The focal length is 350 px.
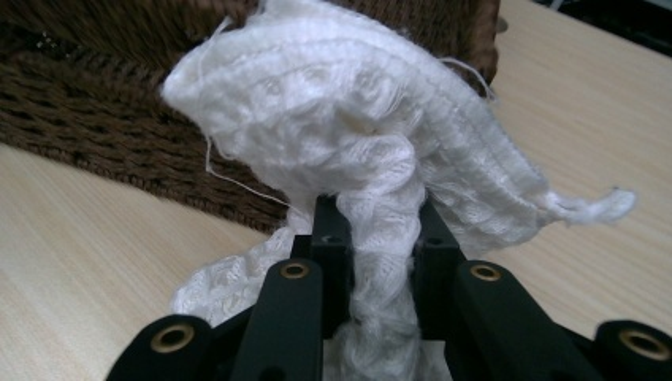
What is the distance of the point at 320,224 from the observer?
0.270 ft

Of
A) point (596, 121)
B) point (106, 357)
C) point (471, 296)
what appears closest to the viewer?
point (471, 296)

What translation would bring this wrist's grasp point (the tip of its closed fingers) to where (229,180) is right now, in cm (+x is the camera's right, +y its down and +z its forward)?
(-6.1, -1.1, 5.6)

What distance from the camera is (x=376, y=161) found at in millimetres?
84

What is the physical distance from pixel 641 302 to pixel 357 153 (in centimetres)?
20.4

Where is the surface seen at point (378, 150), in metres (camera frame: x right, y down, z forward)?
(0.010, -0.010, 0.084)

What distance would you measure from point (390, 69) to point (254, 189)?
108 millimetres

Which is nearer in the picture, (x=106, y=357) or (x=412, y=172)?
(x=412, y=172)

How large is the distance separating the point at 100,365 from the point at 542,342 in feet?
0.556

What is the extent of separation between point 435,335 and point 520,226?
0.144ft

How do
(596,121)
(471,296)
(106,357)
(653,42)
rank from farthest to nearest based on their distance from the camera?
1. (653,42)
2. (596,121)
3. (106,357)
4. (471,296)

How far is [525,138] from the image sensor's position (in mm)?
253

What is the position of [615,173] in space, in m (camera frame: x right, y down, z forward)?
(0.198, -0.012, 0.242)

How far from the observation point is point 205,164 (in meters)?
0.164

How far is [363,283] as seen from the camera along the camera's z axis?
0.257 feet

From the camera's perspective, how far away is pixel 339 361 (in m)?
0.078

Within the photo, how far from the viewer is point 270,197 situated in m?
0.173

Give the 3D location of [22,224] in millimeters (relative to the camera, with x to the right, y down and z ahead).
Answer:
(-162, 18, 178)

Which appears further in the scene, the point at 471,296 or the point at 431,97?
the point at 431,97

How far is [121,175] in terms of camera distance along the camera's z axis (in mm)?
191

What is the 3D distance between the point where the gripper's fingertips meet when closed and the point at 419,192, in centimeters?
2.7

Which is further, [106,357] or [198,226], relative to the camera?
[198,226]

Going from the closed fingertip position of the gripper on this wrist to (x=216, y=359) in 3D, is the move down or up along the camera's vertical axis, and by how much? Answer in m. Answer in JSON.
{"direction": "down", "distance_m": 0.023}

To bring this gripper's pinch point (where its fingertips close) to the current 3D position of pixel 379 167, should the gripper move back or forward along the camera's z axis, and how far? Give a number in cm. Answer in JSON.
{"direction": "back", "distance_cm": 2.8}

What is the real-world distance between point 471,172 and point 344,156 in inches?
1.35

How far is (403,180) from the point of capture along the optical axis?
0.084m

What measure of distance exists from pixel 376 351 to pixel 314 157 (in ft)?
0.152
